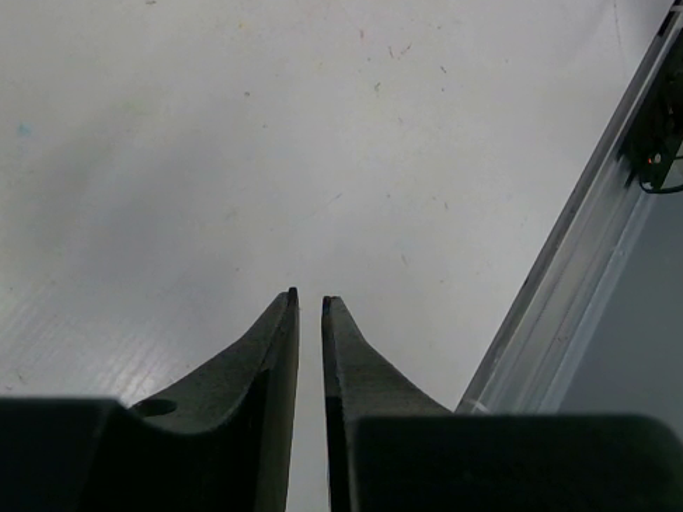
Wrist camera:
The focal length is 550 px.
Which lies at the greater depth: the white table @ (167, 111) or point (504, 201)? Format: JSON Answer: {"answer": "point (504, 201)"}
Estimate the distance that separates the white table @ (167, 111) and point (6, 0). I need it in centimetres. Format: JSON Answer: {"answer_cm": 9.6}
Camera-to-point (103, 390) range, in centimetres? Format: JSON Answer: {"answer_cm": 30.3}
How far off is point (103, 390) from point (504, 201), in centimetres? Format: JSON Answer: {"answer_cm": 34.1}
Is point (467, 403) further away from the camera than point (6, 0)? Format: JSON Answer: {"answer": true}
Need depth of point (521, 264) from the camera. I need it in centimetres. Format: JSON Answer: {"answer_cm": 48.1}
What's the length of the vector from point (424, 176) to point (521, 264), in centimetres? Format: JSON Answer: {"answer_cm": 13.0}
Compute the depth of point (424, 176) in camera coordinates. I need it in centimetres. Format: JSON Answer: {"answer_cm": 42.2}
